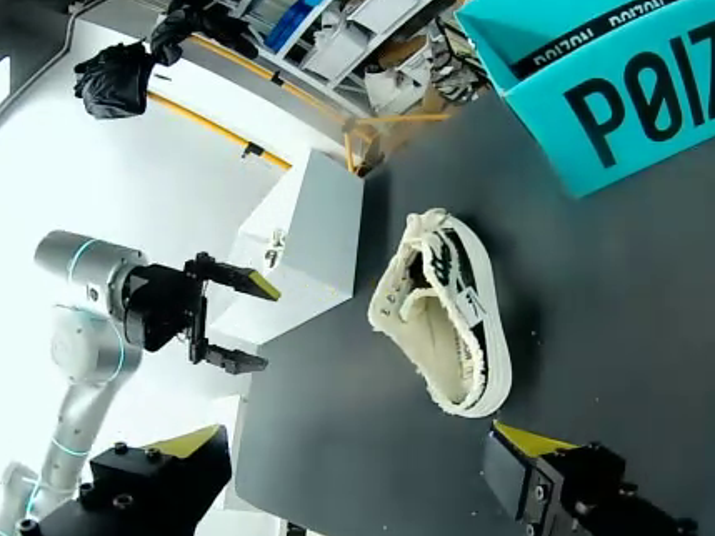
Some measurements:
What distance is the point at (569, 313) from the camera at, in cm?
28.1 centimetres
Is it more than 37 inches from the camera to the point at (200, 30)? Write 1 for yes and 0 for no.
1
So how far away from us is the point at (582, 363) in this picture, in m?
0.250 metres
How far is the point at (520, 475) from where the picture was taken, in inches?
2.8 inches
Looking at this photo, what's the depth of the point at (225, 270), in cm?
36.0 centimetres
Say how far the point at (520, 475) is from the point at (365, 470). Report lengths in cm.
38.0 centimetres
